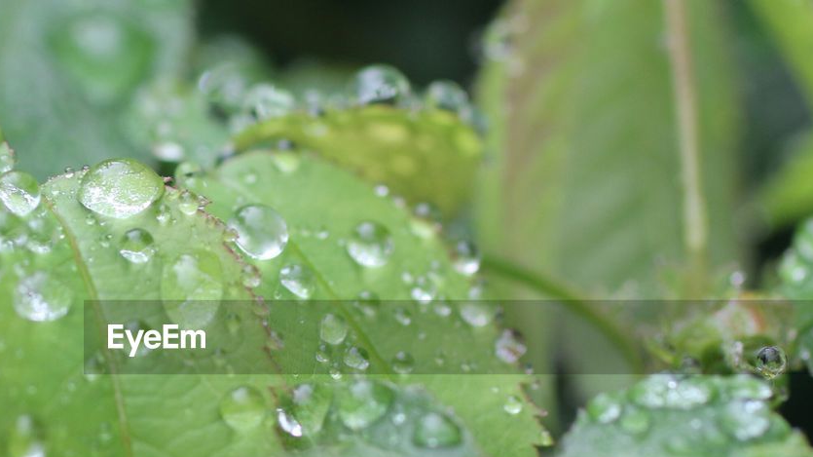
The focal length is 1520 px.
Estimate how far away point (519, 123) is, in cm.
14.5
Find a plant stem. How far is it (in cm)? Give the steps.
Location: (570, 303)
Endpoints: (484, 253), (643, 357)
Apparent span = sqrt((643 - 484)^2 + (357 - 253)^2) = 190 px
Real span ≈ 1.5 cm
Depth = focal length * real span / apparent span = 1520 * 1.5 / 190 = 12.0 cm
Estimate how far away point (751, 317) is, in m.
0.109
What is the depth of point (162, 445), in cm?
8.7
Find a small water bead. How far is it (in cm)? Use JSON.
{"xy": [120, 188], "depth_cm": 9.1}
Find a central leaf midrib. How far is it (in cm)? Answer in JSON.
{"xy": [110, 368], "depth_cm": 8.7}
